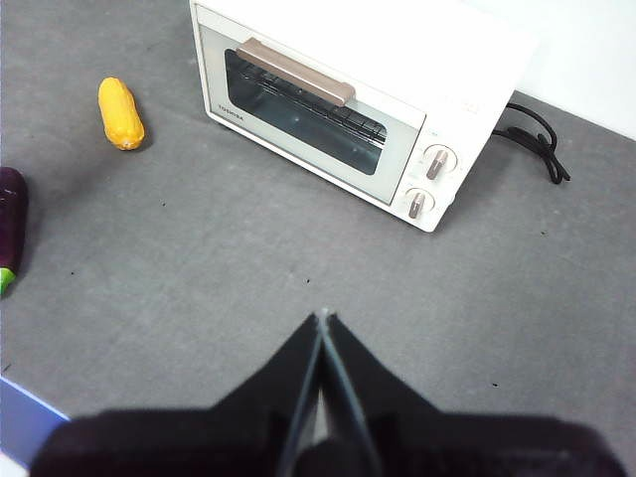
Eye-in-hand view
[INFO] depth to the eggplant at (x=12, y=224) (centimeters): 52
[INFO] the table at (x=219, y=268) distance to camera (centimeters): 55
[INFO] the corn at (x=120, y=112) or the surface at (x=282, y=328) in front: surface at (x=282, y=328)
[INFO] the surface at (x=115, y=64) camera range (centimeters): 72
